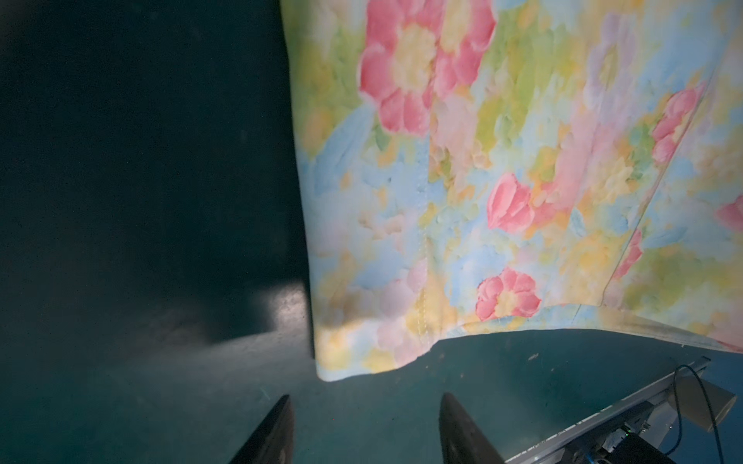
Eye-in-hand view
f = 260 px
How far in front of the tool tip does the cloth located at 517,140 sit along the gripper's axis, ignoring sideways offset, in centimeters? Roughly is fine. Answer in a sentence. Ignoring sideways offset, the cloth located at 517,140 is ahead of the fingertips along the gripper's axis by 7 centimeters.
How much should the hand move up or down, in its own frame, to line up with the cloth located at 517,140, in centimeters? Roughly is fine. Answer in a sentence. The up/down move of the end effector in its own frame that lines it up with the cloth located at 517,140 is 7 centimeters up.
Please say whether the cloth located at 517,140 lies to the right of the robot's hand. yes
